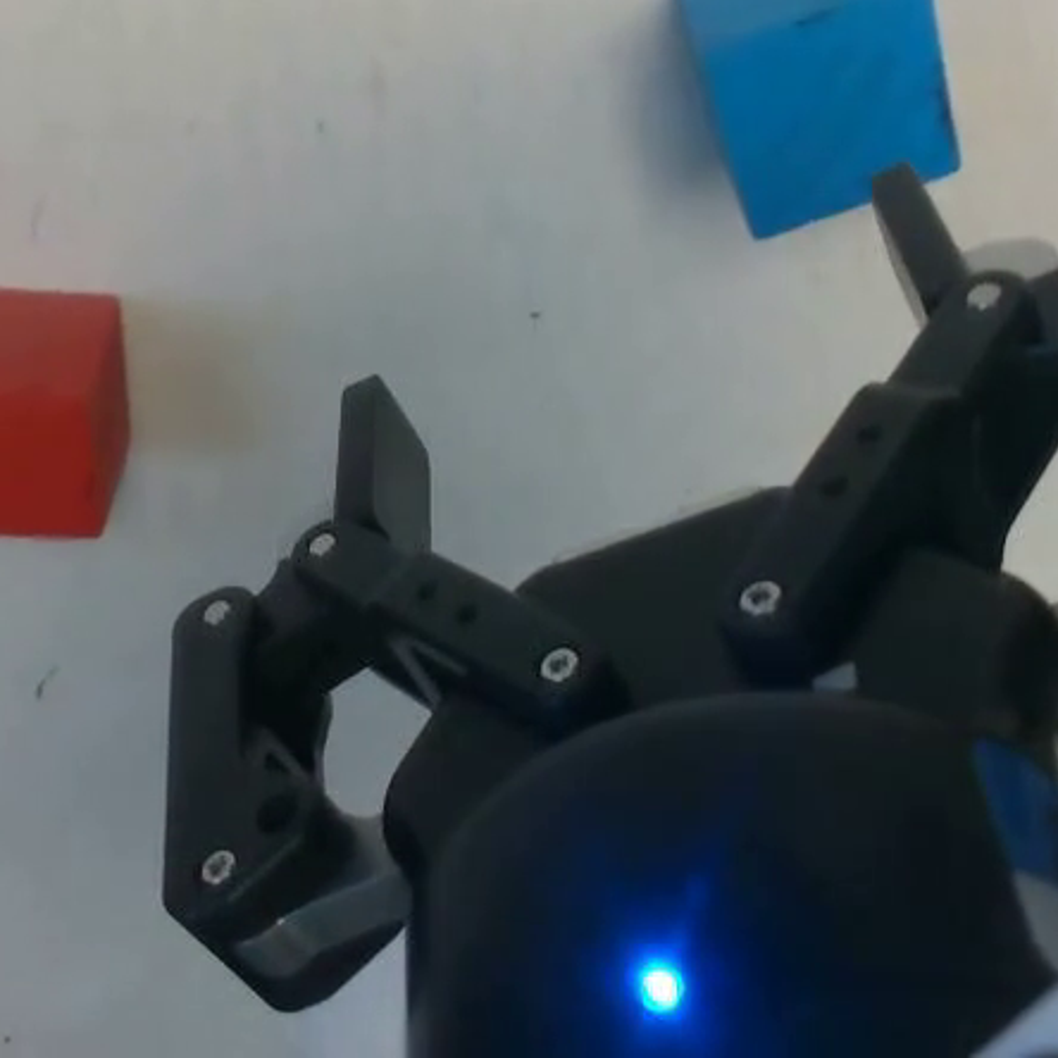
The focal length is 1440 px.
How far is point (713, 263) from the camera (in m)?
0.40
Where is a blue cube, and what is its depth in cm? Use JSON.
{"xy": [811, 27], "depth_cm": 31.3}
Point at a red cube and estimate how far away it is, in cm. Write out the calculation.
Location: (10, 401)
Edge pixels: (3, 535), (13, 292)
Apparent size = sqrt((13 - 3)^2 + (535 - 292)^2) = 243 px
Actual size: about 6.7 cm
Distance from the camera = focal length * actual size / apparent size = 1440 * 6.7 / 243 = 39.7 cm
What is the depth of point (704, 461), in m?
0.44
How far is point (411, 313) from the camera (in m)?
0.41
